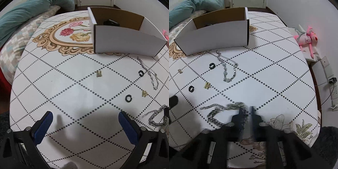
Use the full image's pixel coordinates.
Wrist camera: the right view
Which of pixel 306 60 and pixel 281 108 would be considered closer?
pixel 281 108

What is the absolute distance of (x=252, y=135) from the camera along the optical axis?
0.112 metres

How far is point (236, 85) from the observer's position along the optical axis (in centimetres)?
13.9

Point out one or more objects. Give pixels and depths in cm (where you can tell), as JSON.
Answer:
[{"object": "power strip", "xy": [334, 91]}, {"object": "pink plush toy", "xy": [305, 37], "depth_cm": 50.9}, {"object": "thin silver chain", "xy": [227, 68]}, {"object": "thick silver chain", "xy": [211, 114]}, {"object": "white cardboard box", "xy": [215, 35], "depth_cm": 12.9}]

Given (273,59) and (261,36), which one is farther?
(261,36)

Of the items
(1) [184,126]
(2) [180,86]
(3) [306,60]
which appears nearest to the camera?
(1) [184,126]

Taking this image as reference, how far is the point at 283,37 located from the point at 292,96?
18.1cm

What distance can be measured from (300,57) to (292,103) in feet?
0.423

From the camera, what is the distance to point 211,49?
0.546ft

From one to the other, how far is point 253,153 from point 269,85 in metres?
0.128

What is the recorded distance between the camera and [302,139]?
0.112 metres

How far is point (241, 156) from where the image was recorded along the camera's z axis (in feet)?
0.314

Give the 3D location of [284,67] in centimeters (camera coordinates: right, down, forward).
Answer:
(6.9, -3.7, 16.3)

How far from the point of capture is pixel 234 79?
0.144 metres

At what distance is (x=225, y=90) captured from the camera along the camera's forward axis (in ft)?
0.442

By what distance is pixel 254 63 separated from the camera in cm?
15.9

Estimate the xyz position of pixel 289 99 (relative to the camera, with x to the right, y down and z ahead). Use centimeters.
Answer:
(6.9, 2.7, 13.9)

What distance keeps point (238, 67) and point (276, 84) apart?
80 millimetres
